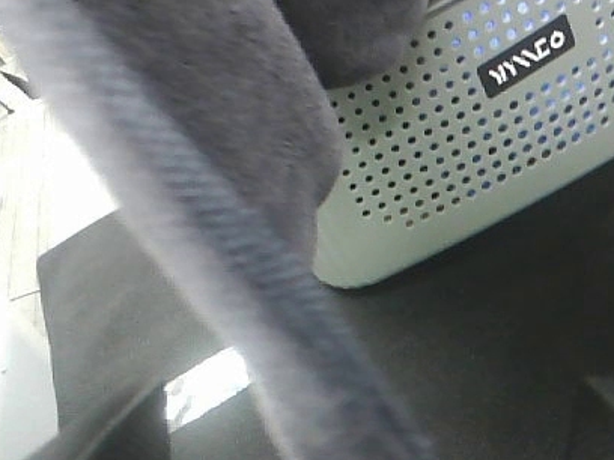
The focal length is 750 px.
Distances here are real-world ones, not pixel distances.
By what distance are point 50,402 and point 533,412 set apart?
1.101 ft

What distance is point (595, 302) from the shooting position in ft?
1.234

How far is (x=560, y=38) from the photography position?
0.373m

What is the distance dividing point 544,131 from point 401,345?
0.464 feet

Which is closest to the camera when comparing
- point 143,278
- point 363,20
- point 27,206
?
point 363,20

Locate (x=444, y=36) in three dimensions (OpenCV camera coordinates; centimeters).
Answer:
(6.4, -9.1, 35.0)

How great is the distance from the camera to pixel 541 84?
38.6 centimetres

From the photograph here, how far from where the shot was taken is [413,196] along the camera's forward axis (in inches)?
15.94

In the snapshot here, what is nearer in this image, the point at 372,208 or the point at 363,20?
the point at 363,20

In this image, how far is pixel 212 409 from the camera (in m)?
0.446

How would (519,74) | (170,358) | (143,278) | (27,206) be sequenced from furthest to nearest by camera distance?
(27,206) → (143,278) → (170,358) → (519,74)

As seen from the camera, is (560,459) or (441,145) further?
(441,145)

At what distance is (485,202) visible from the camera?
0.423 m

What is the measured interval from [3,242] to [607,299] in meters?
2.779

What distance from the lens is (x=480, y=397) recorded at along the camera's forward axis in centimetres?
36.3

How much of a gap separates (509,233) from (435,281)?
0.175 feet

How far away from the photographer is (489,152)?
0.405 meters

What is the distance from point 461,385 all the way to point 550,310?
62 mm

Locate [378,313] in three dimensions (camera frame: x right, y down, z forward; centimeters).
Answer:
(4.2, 4.9, 44.2)

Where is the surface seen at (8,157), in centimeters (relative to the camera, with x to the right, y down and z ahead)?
(-135.1, -33.1, 357.6)

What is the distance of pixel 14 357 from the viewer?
22.72 inches

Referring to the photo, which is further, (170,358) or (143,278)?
(143,278)

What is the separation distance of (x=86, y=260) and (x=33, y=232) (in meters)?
2.280
